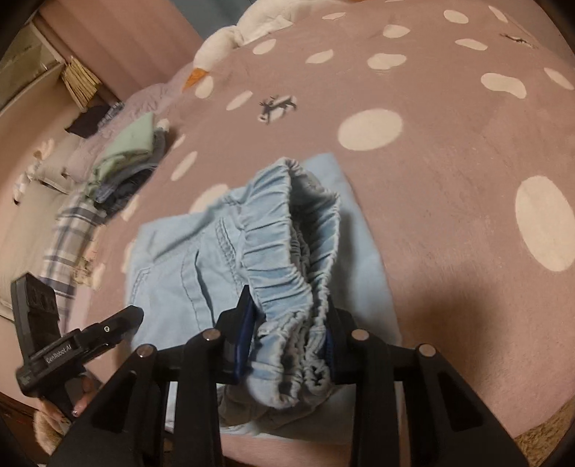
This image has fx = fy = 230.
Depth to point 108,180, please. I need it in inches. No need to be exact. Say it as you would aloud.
Sixteen inches
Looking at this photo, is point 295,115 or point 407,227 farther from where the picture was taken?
Point 295,115
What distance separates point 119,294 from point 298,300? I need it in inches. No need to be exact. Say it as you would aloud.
Thirteen inches
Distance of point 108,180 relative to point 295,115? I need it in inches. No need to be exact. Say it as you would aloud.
Nineteen inches
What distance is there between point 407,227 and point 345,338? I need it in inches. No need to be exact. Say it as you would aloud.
Three inches
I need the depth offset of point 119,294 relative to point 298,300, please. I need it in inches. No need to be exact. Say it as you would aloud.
Seven inches
